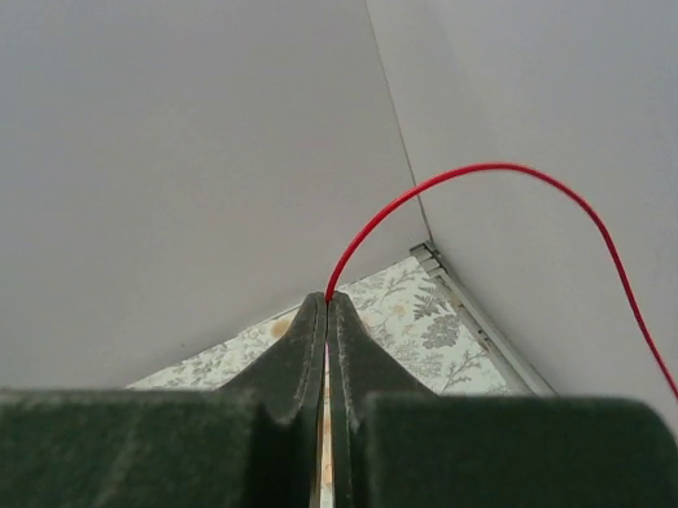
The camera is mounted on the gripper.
[request] Estimate how far point 253,204 lies from point 493,99 in the physical scene.
[reply] 16.5 inches
[request] depth check: point 253,204 beyond point 11,58? Reply YES or NO.
[reply] YES
[request] Does the camera see point 493,99 from a shorter distance than point 100,29? Reply YES or NO.
[reply] YES
